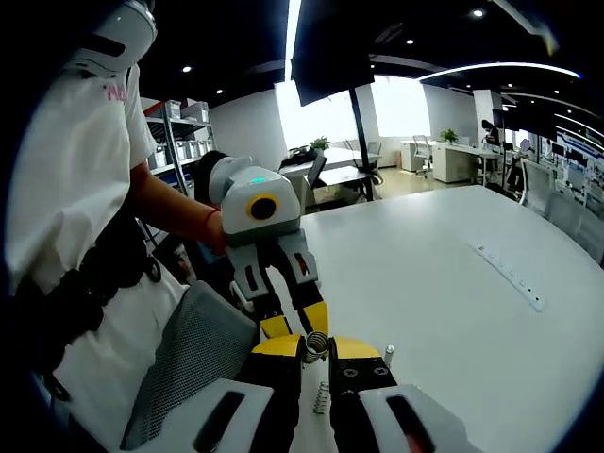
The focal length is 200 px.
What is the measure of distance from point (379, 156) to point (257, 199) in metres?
2.312

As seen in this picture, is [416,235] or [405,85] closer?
[416,235]

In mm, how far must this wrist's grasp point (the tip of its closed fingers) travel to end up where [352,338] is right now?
218

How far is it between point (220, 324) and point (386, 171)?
4927 millimetres

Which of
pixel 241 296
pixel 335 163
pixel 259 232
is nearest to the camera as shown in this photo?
pixel 241 296

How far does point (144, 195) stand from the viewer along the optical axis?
246 millimetres

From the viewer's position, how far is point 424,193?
0.807m

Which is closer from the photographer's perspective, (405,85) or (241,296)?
(241,296)

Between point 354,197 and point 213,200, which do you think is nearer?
point 213,200

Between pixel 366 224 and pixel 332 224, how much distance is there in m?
0.119

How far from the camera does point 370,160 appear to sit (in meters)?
2.111

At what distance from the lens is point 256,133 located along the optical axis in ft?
12.332

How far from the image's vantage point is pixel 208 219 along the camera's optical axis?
24.6 centimetres

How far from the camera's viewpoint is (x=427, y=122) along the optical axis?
3.698 m

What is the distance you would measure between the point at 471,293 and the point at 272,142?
14.327ft

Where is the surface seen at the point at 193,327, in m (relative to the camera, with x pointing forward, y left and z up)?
(0.256, 0.182, -0.134)

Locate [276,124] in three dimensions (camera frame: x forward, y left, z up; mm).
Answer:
(3696, 701, 2491)

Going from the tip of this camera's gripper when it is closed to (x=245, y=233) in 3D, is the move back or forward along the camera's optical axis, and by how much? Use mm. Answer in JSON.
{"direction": "forward", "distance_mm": 54}

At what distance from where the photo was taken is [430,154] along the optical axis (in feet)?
11.032

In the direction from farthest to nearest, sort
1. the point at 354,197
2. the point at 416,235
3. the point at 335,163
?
the point at 354,197
the point at 335,163
the point at 416,235

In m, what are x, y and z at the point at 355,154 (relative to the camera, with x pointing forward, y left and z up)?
(2.472, -0.609, 1.172)

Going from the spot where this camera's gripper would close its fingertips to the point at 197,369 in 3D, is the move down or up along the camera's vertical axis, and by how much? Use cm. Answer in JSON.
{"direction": "down", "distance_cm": 12.6}

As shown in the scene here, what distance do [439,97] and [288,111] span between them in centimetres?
389.3

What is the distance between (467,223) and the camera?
528mm

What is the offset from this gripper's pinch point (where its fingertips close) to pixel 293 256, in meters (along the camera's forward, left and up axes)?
(0.064, 0.020, 0.048)

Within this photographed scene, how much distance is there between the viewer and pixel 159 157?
1.312 metres

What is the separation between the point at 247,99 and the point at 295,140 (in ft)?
4.835
